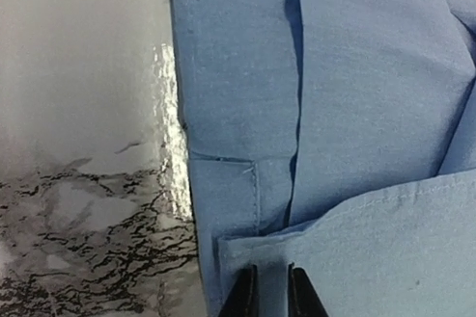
**Question:** What is the depth gap between the gripper fingertips and the cloth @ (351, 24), along the approach direction only, in cm? Digits only.
**Answer:** 5.4

**Question:** You're trying to reach the cloth. Move left or right?
**Answer:** right

**Question:** Vertically, in the gripper's view, how far is the cloth from the jaws' center line, in cm?
**Answer:** 6.9 up

